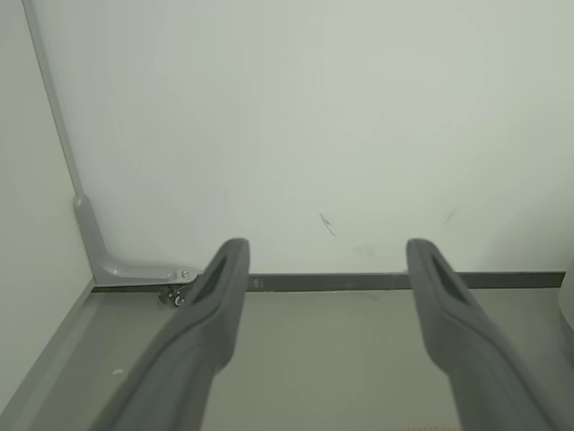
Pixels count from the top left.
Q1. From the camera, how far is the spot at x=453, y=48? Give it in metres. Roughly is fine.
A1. 0.69 metres.

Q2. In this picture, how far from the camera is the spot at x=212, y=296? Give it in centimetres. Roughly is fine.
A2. 9 centimetres.

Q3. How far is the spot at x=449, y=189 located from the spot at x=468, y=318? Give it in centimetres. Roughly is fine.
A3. 82 centimetres.

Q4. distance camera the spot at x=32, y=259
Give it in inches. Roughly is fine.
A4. 28 inches.

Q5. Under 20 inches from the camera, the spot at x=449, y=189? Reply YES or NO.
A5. NO.

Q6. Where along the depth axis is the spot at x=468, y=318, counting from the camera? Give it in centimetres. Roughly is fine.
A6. 7 centimetres.

